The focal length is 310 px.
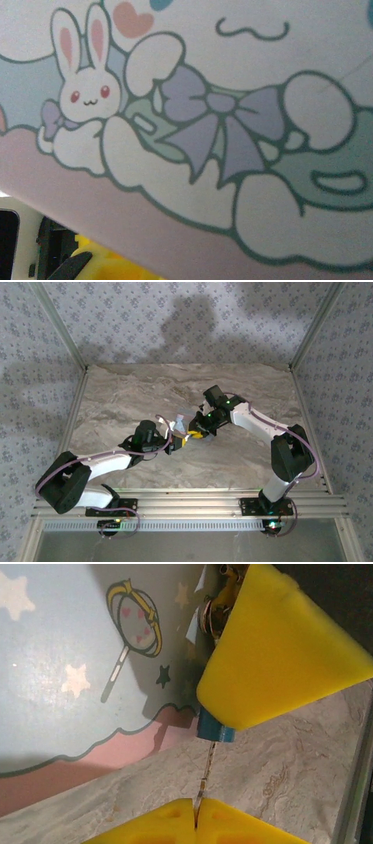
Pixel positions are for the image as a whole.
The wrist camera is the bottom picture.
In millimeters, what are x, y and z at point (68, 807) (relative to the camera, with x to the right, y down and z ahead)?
(-68, 60, 175)

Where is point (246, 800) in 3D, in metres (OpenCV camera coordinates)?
(0.051, 0.082, 0.256)

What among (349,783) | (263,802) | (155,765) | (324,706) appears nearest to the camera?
(155,765)

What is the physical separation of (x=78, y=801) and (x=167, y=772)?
0.221ft

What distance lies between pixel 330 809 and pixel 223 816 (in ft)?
0.953

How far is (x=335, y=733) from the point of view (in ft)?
1.304

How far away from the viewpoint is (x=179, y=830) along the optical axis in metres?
0.071

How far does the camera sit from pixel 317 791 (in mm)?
319

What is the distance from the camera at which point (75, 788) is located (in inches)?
7.21

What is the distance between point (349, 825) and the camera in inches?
12.90

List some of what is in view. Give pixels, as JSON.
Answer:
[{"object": "key", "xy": [205, 776]}, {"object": "padlock", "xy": [215, 730]}, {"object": "tin", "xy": [55, 655]}]

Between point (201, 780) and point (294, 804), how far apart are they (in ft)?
0.371

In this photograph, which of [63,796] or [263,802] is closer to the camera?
[63,796]

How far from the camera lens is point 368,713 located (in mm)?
495

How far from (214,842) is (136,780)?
14.7 centimetres

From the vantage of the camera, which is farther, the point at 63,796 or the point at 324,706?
the point at 324,706

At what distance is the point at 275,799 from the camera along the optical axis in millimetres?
277

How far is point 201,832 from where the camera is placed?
7.0 cm
